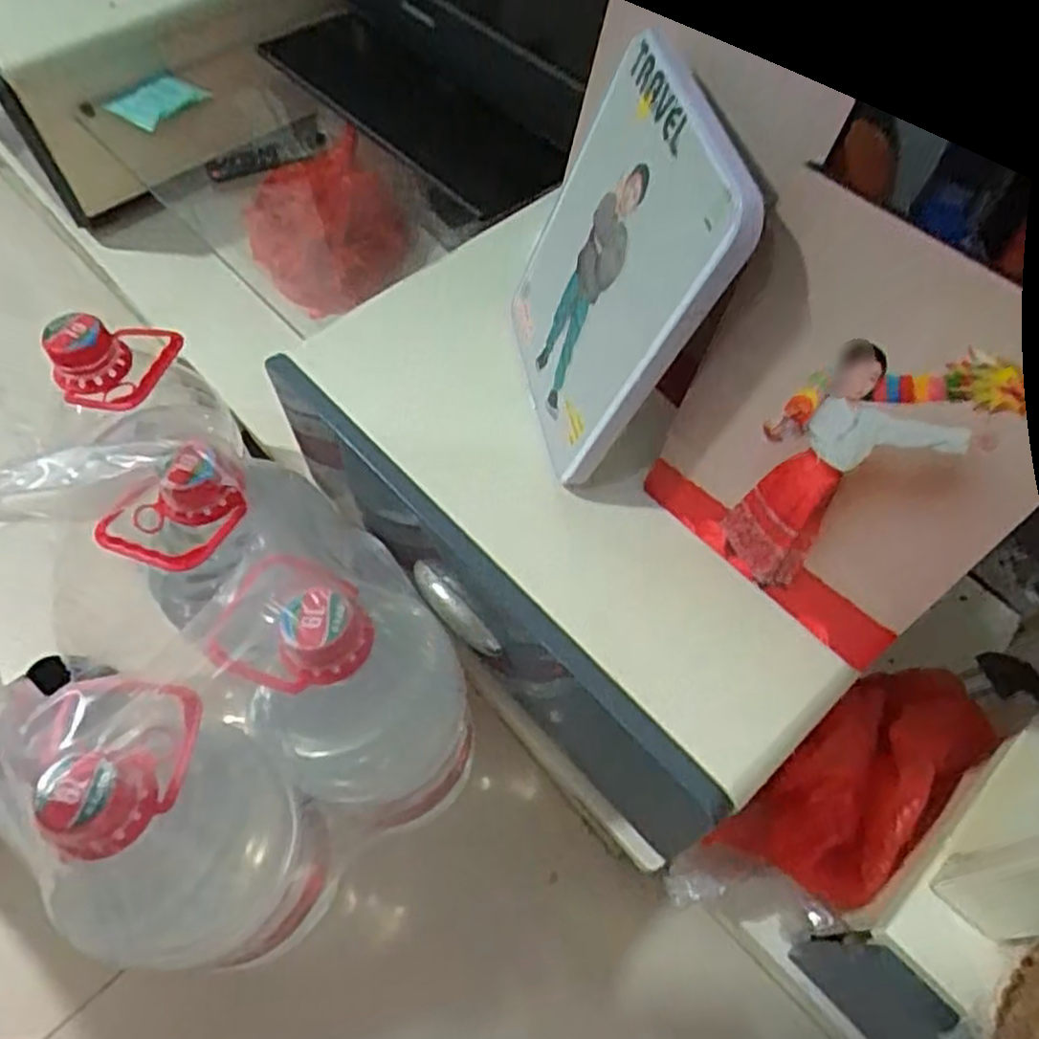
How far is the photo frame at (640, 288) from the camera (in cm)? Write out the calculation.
Edges: (712, 106), (548, 453)
Physical size ≈ 26.0 cm
Apparent size = √((712 - 548)² + (453 - 106)²) = 384 px
Focal length ≈ 750 px
Depth = focal length · physical size / apparent size = 750 · 26.0 / 384 = 50.8 cm
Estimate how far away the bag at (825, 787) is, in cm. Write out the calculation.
Edges: (726, 915), (962, 683)
Physical size ≈ 27.1 cm
Apparent size = √((962 - 726)² + (915 - 683)²) = 331 px
Depth = focal length · physical size / apparent size = 750 · 27.1 / 331 = 61.4 cm
